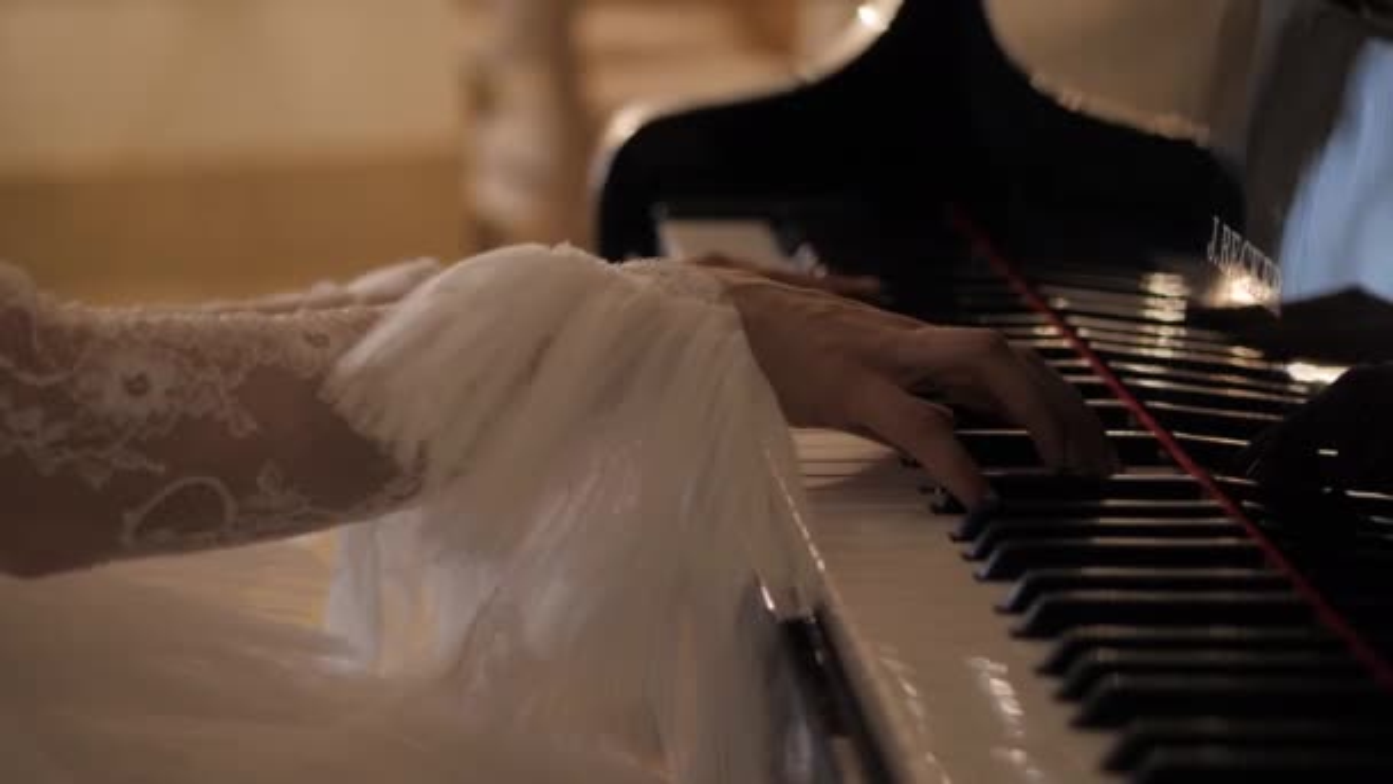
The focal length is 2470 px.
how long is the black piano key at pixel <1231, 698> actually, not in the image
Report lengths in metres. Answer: About 0.085 metres.
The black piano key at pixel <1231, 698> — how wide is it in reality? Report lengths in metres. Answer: About 0.011 metres.
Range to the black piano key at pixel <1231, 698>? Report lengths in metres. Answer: About 0.687 metres.
